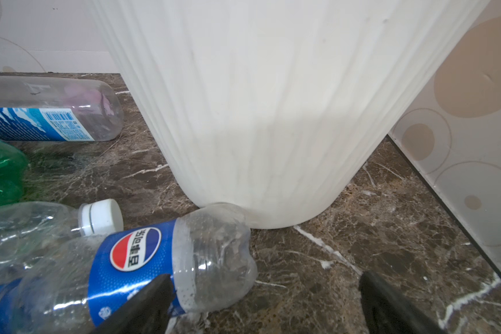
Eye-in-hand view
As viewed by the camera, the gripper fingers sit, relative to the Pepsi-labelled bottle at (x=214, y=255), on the right.
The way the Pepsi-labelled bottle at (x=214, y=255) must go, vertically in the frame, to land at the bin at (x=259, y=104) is up.
